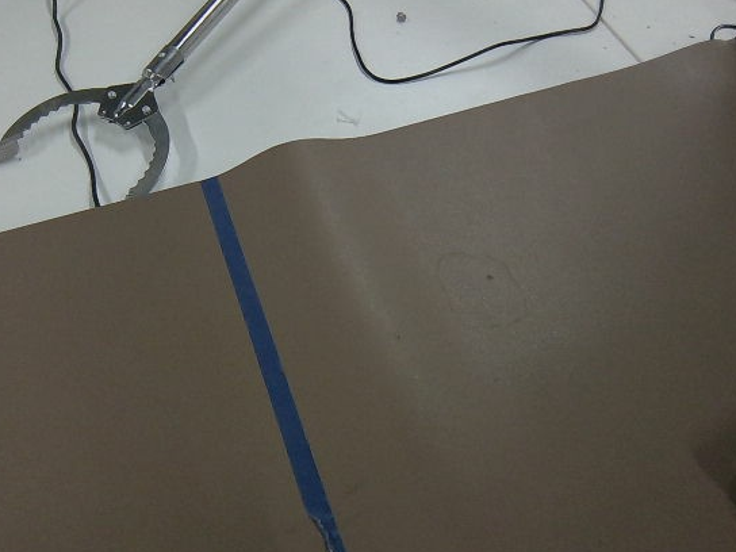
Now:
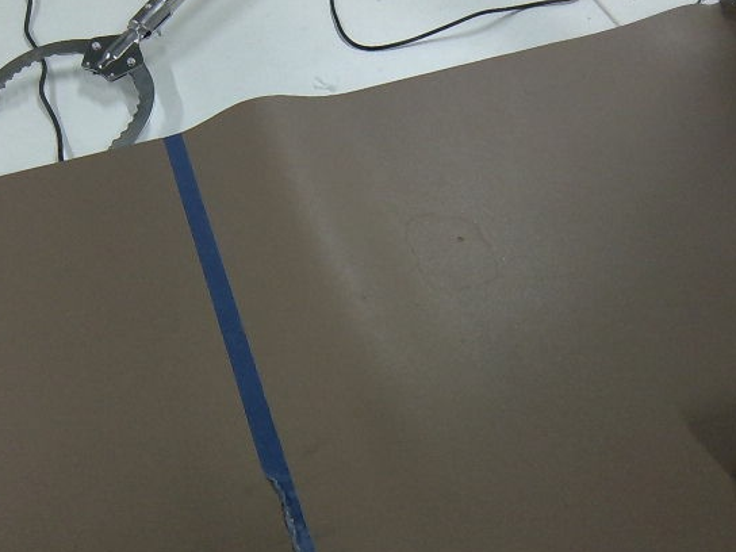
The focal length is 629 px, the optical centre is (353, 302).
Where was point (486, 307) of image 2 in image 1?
[517, 346]
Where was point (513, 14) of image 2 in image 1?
[530, 44]
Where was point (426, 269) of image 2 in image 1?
[458, 309]
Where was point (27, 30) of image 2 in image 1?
[58, 68]
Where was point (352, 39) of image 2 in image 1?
[373, 73]
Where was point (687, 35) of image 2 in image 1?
[705, 71]
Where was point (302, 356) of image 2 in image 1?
[340, 396]
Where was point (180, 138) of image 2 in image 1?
[216, 182]
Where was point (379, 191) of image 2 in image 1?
[409, 231]
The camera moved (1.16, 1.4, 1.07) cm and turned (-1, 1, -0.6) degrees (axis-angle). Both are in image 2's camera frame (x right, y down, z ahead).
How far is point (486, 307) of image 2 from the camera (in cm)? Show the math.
Same point in image 1: (517, 346)
Lens distortion: small
Corrected for the turn = (517, 346) rotated by (1, -1, 0.6) degrees = (505, 336)
Parallax in y = 336 − 307 = 29 px
Pixels from centre = 336 − 302 = 34 px
Depth = (focal length × move down − pixels from centre × move ahead) / parallax = (629 × 1.4 − 34 × 1.07) / 29 = (880.6 − 36.38) / 29 = 844.22 / 29 = 29.1 cm
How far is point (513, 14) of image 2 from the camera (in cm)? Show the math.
Same point in image 1: (530, 44)
Lens distortion: small
Corrected for the turn = (530, 44) rotated by (1, -1, 0.6) degrees = (522, 34)
Parallax in y = 34 − 14 = 20 px
Pixels from centre = 34 − 302 = -268 px
Depth = (focal length × move down − pixels from centre × move ahead) / parallax = (629 × 1.4 − (-268) × 1.07) / 20 = (880.6 − (-286.76)) / 20 = 1167.36 / 20 = 58.4 cm
